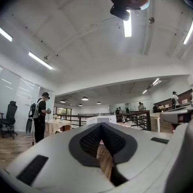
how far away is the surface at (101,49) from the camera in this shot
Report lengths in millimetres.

1911

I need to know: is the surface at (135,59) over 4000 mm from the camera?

nope

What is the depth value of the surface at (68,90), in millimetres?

2764

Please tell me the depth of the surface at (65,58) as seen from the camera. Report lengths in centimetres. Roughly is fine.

221

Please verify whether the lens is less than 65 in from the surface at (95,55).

nope

